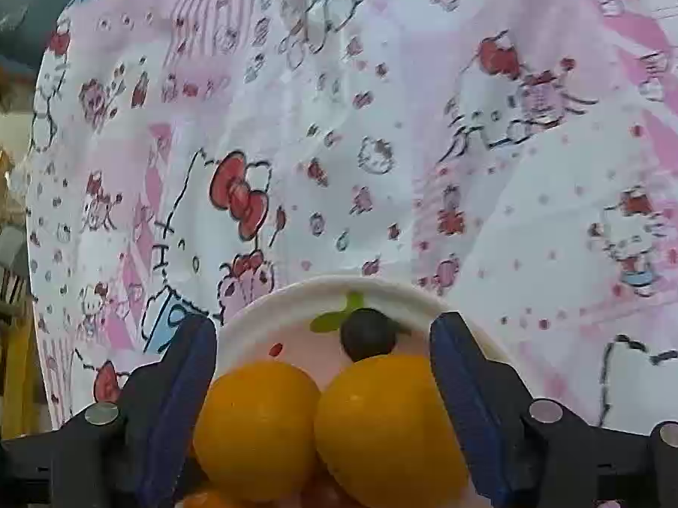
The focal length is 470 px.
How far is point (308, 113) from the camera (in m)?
0.257
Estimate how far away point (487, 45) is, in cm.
19.9
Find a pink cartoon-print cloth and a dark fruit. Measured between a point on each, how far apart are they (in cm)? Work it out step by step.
Pink cartoon-print cloth: at (549, 33), depth ≈ 18.9 cm
Dark fruit: at (366, 335), depth ≈ 17.9 cm
Offset across the image ≈ 16.0 cm
Depth offset = 18.9 − 17.9 = 1.0 cm
Total distance = √(offset across the image² + depth offset²) = √(16.0² + 1.0²) = 16.0 cm
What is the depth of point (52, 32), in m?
0.393
